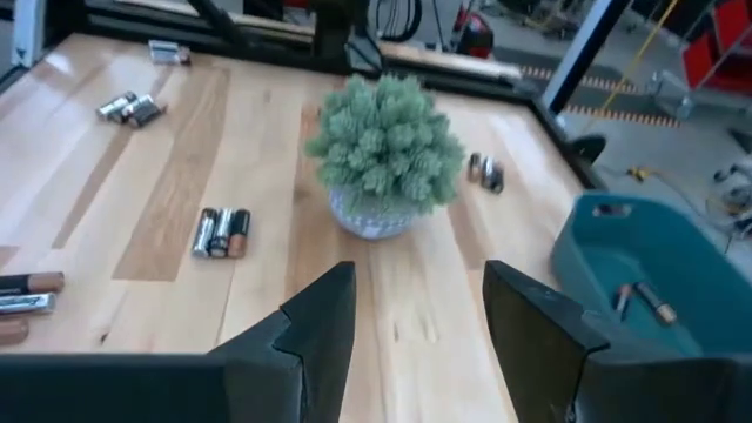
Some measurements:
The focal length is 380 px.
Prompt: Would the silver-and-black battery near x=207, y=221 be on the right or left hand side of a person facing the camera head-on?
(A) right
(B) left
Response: A

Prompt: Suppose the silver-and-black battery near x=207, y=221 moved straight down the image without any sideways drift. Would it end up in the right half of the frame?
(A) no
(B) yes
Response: A

